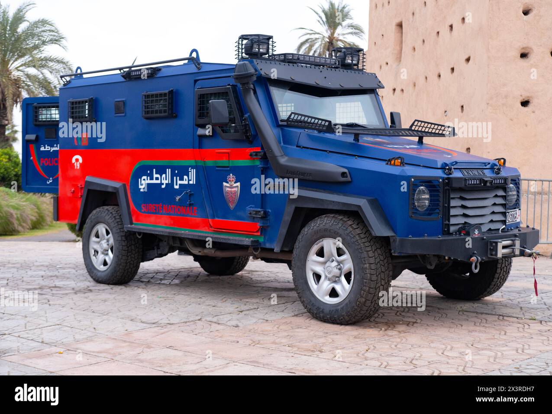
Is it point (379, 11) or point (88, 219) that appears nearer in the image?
point (88, 219)

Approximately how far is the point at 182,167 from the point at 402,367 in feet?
13.9

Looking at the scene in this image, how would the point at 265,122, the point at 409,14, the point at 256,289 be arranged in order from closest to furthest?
the point at 265,122, the point at 256,289, the point at 409,14

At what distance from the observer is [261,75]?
7535mm

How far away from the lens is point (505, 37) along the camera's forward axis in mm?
14620

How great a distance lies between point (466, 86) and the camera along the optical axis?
1581 cm

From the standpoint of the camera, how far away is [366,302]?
258 inches

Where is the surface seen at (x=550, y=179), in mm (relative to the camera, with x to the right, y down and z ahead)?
(5173, -511, 13261)

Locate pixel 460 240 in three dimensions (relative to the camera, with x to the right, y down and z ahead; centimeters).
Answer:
(170, 31, 647)

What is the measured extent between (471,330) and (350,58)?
3.66m

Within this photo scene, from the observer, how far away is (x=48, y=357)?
5586mm

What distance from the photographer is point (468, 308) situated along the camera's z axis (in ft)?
25.8

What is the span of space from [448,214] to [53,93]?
2444 cm

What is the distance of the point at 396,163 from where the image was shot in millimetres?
6538

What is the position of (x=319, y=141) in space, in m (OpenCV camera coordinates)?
(0.44, -0.67, 7.18)

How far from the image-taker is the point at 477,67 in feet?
49.8

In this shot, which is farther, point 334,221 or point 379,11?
point 379,11

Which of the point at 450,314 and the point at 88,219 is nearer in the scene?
the point at 450,314

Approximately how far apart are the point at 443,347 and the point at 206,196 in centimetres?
349

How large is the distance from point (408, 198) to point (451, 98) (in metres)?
10.9

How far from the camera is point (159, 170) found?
8880 millimetres
